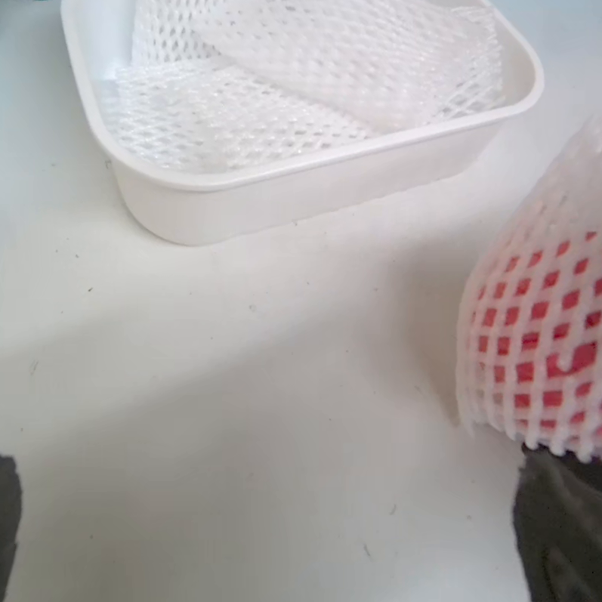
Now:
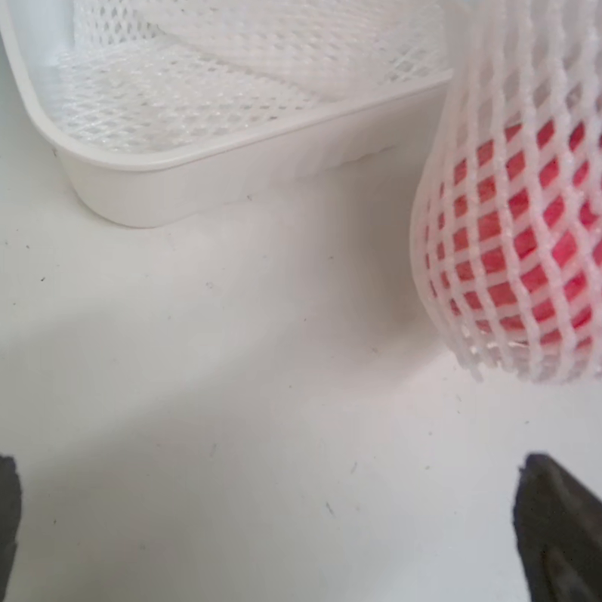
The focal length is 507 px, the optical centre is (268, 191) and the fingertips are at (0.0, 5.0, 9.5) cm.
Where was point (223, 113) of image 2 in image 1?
[278, 138]
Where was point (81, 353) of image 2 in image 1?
[120, 366]
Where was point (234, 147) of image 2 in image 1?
[287, 173]
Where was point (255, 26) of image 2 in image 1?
[312, 52]
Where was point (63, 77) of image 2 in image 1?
[120, 91]
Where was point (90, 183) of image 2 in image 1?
[142, 199]
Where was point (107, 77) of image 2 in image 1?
[163, 94]
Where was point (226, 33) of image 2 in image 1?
[282, 58]
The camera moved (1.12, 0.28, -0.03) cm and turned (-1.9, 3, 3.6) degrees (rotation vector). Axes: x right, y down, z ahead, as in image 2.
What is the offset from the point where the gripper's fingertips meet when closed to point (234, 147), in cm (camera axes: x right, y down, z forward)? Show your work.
In image 1: (287, 173)
Lens distortion: small
Corrected for the turn = (287, 173) rotated by (1.9, -3, -3.6) degrees = (259, 156)
Parallax in x = 259 − 234 = 25 px
Pixels from centre = 259 − 268 = -9 px
Depth = (focal length × move right − pixels from centre × move ahead) ÷ parallax = (507 × 1.12 − (-9) × (-0.03)) ÷ 25 = (567.84 − 0.27) ÷ 25 = 567.57 ÷ 25 = 22.7 cm
Right of the camera ≈ -1.5 cm
Down from the camera ≈ -1.8 cm
Offset = (right, down, depth) − fingertips = (-1.5, -1.8, 22.7) − (0.0, 5.0, 9.5) = (-1.5, -6.8, 13.2) cm
Is that point where the fingertips would close? no
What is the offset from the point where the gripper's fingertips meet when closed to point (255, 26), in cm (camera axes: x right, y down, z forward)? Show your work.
In image 1: (312, 52)
Lens distortion: small
Corrected for the turn = (312, 52) rotated by (1.9, -3, -3.6) degrees = (276, 32)
Parallax in x = 276 − 255 = 21 px
Pixels from centre = 276 − 268 = 8 px
Depth = (focal length × move right − pixels from centre × move ahead) ÷ parallax = (507 × 1.12 − 8 × (-0.03)) ÷ 21 = (567.84 − (-0.24)) ÷ 21 = 568.08 ÷ 21 = 27.1 cm
Right of the camera ≈ -0.7 cm
Down from the camera ≈ -8.2 cm
Offset = (right, down, depth) − fingertips = (-0.7, -8.2, 27.1) − (0.0, 5.0, 9.5) = (-0.7, -13.2, 17.6) cm
Is that point where the fingertips would close? no
